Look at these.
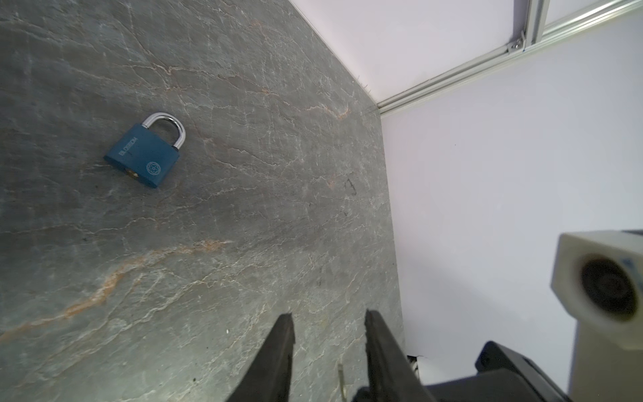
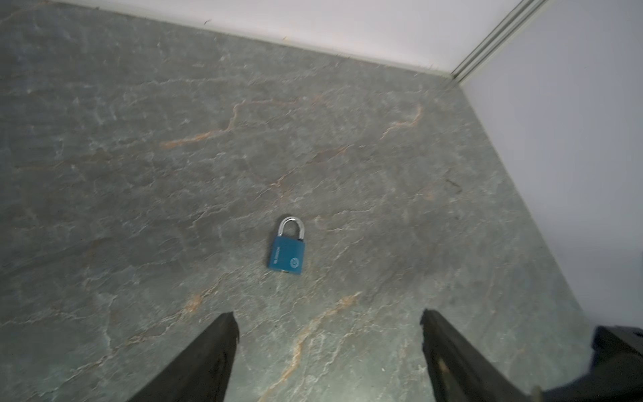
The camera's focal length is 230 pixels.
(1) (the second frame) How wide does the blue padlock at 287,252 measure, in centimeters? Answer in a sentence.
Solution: For the blue padlock at 287,252, the width is 3.7 cm.
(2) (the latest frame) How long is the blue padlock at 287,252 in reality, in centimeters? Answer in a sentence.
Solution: A ruler laid along the blue padlock at 287,252 would read about 6.4 cm.
